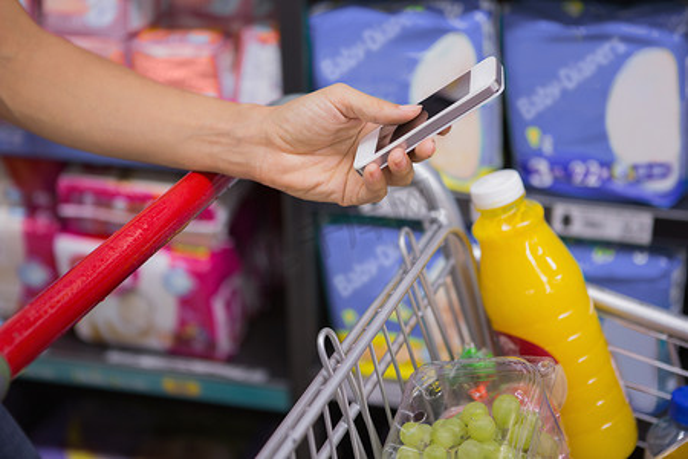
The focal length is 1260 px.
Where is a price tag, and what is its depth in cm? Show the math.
Position in the image: (603, 224)
Opposite edges: (551, 218), (652, 228)
Apparent size = sqrt((652 - 551)**2 + (228 - 218)**2) = 101 px
True size ~ 11.2 cm
Distance from the camera = focal length * true size / apparent size = 1260 * 11.2 / 101 = 139.7 cm
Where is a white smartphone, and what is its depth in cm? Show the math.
Position in the image: (434, 113)
Opposite edges: (353, 166), (502, 69)
Apparent size = sqrt((502 - 353)**2 + (166 - 69)**2) = 178 px
True size ~ 12.4 cm
Distance from the camera = focal length * true size / apparent size = 1260 * 12.4 / 178 = 87.8 cm
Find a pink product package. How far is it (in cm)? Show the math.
Position in the image: (167, 302)
Opposite edges: (58, 271), (245, 314)
Apparent size = sqrt((245 - 58)**2 + (314 - 271)**2) = 192 px
True size ~ 25.2 cm
Distance from the camera = focal length * true size / apparent size = 1260 * 25.2 / 192 = 165.4 cm
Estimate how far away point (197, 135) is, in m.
1.01
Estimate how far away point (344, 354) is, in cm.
86.0
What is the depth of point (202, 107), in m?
1.02
